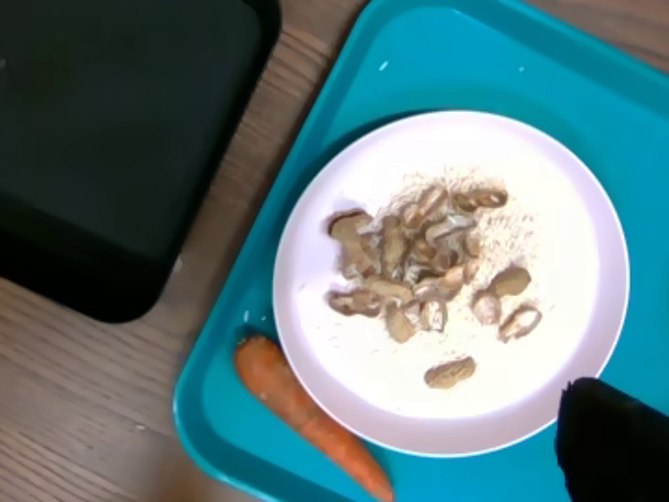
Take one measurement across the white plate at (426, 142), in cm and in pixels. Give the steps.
Physical size ≈ 18.5 cm
Edge pixels: (326, 410), (572, 154)
Size in the image = sqrt((572 - 326)^2 + (410 - 154)^2) = 355 px
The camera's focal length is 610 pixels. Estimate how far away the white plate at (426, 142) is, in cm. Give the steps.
Distance from the camera = focal length * physical size / size in the image = 610 * 18.5 / 355 = 31.8 cm
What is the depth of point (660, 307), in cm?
33.6
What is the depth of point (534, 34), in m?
0.311
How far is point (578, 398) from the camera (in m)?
0.091
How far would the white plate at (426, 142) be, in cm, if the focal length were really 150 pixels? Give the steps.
Distance from the camera = focal length * physical size / size in the image = 150 * 18.5 / 355 = 7.8 cm
